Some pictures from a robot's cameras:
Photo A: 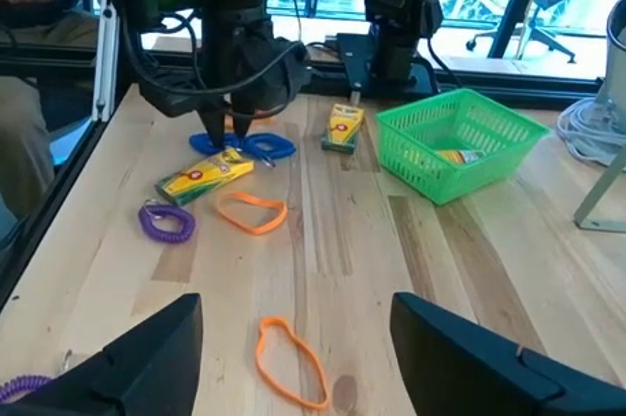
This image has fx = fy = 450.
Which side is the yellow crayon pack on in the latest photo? left
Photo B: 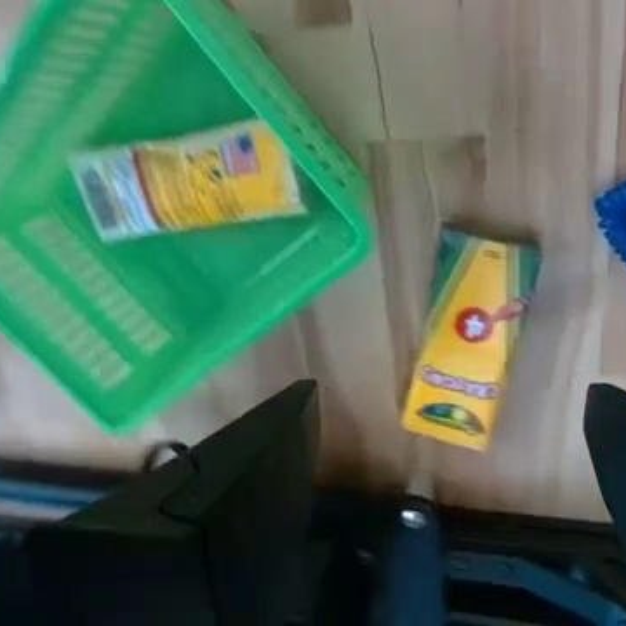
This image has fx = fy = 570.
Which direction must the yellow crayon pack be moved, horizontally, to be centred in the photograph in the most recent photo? left
